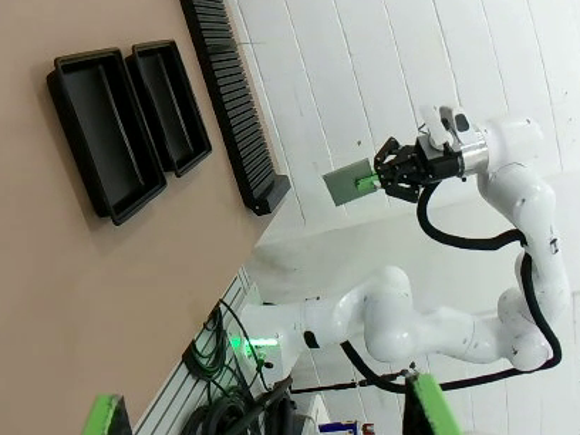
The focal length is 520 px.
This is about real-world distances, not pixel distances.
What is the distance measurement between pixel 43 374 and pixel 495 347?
923 mm

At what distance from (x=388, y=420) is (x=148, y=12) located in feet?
7.854

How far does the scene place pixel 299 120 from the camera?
2160mm

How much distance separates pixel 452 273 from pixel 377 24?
1095mm

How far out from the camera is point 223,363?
103.5 centimetres

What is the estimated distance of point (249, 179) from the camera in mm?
966

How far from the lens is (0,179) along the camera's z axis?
16.15 inches

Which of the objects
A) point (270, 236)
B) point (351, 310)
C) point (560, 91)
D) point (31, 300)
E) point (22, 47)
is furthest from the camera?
point (270, 236)

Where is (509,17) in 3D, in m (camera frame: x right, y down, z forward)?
(0.879, -0.804, 1.826)

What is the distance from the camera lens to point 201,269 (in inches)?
29.56

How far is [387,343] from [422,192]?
354mm

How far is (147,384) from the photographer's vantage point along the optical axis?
561mm

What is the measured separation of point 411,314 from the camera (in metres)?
1.071

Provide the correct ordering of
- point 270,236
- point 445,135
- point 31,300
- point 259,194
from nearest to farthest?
point 31,300 < point 445,135 < point 259,194 < point 270,236

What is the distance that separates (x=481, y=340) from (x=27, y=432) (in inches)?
36.36

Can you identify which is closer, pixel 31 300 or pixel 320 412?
pixel 31 300

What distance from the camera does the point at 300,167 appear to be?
222.9 centimetres

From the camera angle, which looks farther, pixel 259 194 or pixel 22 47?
pixel 259 194

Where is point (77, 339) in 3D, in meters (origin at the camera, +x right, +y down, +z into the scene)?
(-0.210, 0.119, 0.469)

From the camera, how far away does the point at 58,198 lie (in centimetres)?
48.6

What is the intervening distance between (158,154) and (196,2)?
0.368m

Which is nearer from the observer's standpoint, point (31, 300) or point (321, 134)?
point (31, 300)

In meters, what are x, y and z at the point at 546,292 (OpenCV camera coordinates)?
(0.495, 0.140, 0.899)
